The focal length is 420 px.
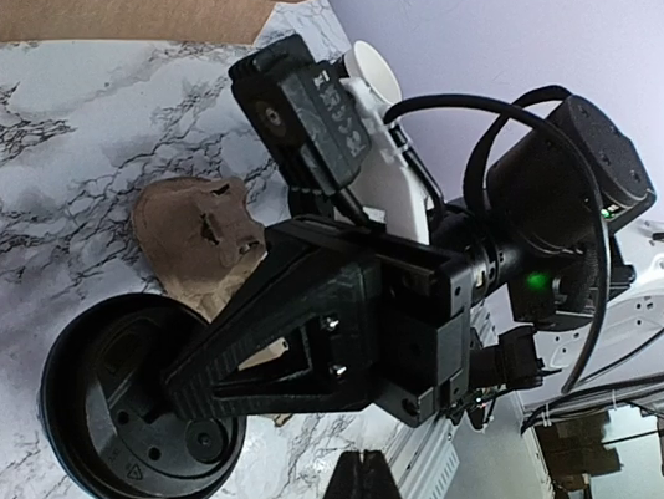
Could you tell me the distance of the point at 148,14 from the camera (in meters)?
0.306

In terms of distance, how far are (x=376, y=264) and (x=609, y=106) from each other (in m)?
0.670

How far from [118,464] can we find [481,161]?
198 mm

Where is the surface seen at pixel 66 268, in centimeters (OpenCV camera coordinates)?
(-16.9, 1.2, 23.1)

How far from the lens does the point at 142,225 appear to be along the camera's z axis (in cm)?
26.4

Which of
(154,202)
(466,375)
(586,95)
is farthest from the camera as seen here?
(586,95)

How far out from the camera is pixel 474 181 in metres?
0.196

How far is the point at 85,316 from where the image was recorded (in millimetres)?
135

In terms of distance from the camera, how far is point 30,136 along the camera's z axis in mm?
231

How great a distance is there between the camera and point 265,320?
139mm

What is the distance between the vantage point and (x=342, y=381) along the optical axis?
0.512ft

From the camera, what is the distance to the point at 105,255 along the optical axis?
0.256 metres

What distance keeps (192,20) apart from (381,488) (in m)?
0.415

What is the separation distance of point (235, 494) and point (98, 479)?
0.177 metres

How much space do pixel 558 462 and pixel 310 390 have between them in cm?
319.7

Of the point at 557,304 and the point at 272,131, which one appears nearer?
the point at 272,131

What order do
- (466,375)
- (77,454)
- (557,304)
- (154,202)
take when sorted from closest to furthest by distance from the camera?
(77,454)
(466,375)
(557,304)
(154,202)

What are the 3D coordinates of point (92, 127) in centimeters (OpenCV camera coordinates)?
(-18.1, -9.1, 27.4)

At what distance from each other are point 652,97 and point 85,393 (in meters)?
0.801

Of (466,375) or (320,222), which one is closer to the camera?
(466,375)

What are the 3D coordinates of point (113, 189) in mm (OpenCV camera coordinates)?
(-159, -43, 276)

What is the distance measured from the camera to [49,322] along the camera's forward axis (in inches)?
8.33
